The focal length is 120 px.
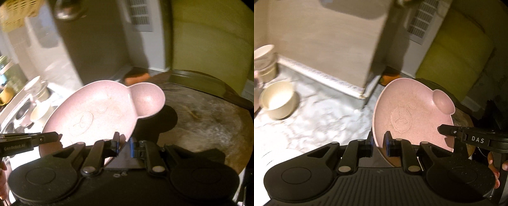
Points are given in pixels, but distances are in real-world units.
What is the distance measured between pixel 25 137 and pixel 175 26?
0.491 m

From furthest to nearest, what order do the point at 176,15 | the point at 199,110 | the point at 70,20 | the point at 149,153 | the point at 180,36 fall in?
the point at 180,36 → the point at 176,15 → the point at 199,110 → the point at 70,20 → the point at 149,153

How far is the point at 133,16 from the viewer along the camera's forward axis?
0.996 feet

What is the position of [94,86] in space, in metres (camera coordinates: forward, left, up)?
(0.214, 0.055, 0.040)

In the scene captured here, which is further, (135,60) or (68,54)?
(135,60)

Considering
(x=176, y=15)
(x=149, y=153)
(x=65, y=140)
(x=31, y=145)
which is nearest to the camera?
(x=149, y=153)

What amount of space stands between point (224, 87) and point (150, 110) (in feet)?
1.005

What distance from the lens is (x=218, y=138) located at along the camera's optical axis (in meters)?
0.191

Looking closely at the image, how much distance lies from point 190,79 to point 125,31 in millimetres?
281

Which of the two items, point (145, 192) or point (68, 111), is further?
point (68, 111)

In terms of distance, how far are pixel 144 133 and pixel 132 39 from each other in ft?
1.096

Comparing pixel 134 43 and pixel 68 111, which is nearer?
pixel 68 111

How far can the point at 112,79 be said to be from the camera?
40.5cm

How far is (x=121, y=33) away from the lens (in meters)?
0.364

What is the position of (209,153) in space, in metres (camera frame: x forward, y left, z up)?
(0.178, -0.171, -0.093)

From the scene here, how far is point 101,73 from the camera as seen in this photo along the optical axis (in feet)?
1.181

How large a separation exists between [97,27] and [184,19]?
28.1cm

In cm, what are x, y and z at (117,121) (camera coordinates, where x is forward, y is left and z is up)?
(17.9, 1.0, -2.1)

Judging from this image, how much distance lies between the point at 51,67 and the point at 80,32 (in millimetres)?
196

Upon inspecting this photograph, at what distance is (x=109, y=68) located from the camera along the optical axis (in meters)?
0.384

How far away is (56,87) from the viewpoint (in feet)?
1.600

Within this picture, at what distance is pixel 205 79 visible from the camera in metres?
0.316

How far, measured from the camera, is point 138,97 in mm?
190
